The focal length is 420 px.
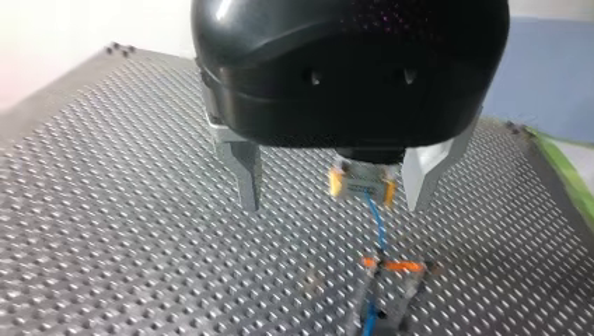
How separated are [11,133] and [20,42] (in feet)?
2.718

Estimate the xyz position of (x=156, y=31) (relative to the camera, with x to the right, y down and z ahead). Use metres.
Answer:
(-0.292, -0.301, 0.857)

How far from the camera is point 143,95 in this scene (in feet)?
2.207

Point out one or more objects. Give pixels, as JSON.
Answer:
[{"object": "orange-tipped clip", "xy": [391, 268]}, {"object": "cable", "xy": [381, 227]}, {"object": "held connector", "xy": [360, 184]}]

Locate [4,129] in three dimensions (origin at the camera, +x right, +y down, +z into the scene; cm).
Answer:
(-37.2, -6.5, 53.3)

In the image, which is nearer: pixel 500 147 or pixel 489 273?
pixel 489 273

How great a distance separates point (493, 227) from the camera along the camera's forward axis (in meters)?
0.540

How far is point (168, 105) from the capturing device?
660 millimetres

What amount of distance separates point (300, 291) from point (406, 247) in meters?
0.146

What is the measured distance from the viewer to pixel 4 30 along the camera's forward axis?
1.165 m

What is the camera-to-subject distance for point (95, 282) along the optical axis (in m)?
0.371

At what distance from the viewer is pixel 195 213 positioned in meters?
0.465

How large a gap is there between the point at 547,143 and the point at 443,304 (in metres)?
0.525

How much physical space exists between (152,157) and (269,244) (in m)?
0.204

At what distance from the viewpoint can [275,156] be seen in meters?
0.592

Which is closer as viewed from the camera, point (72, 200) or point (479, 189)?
point (72, 200)

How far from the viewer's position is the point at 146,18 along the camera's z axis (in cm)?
85.8

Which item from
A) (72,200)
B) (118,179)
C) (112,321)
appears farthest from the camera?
(118,179)
